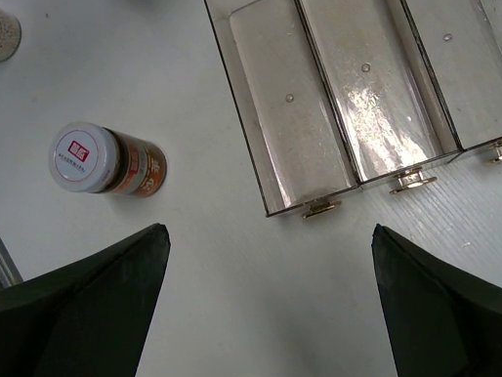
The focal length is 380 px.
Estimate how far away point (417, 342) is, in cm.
10.1
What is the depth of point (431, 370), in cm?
9.1
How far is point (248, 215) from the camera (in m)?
0.384
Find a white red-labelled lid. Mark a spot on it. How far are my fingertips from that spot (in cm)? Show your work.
Where the fingertips would meet: pixel (270, 234), depth ≈ 14.9 cm
White red-labelled lid: pixel (83, 156), depth ≈ 32.2 cm
Ahead = object depth - fingertip depth = 32.2 - 14.9 = 17.3 cm
Right of the fingertips ≈ -16.6 cm
Down from the fingertips ≈ -4.6 cm
Straight-line distance = sqrt(ahead^2 + right^2 + down^2) = sqrt(17.3^2 + (-16.6)^2 + (-4.6)^2) = 24.4 cm
